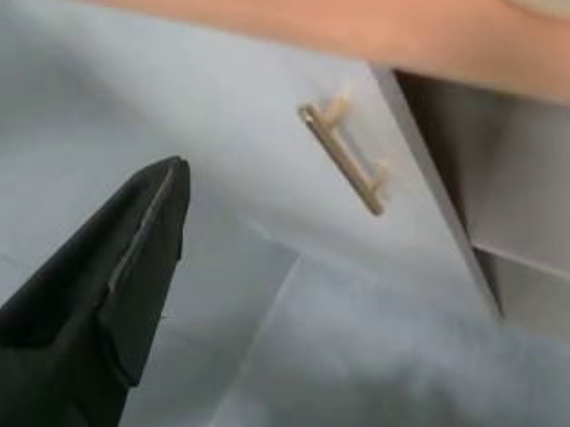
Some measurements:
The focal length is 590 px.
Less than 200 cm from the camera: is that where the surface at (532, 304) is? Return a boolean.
true
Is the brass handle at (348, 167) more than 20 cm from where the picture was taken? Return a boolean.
true
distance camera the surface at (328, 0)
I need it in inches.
11.0 in
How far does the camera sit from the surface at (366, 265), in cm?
83.2 cm
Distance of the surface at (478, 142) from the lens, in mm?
624 mm
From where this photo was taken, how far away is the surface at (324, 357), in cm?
104.7 cm
